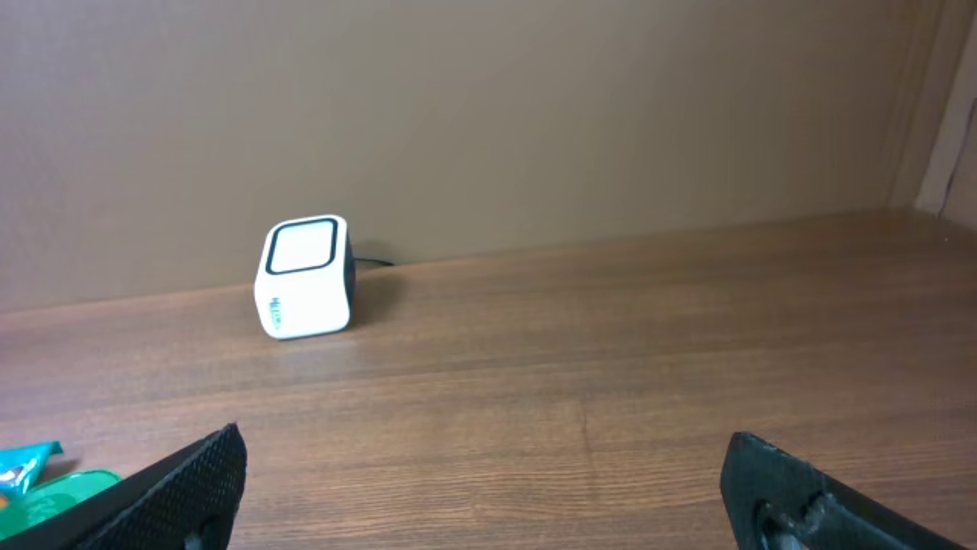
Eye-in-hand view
If some code reports x(the teal packet @ 28,459) > x(the white barcode scanner) for this photo, which way across the image, right or left, does its x-axis run?
=> left
Scanning upward from the bottom edge of the image, which of the teal packet @ 28,459 or the white barcode scanner do you hit first?
=> the teal packet
If you cut the photo vertically between the white barcode scanner and the teal packet @ 28,459, would the teal packet @ 28,459 be on the right-hand piece?
=> no
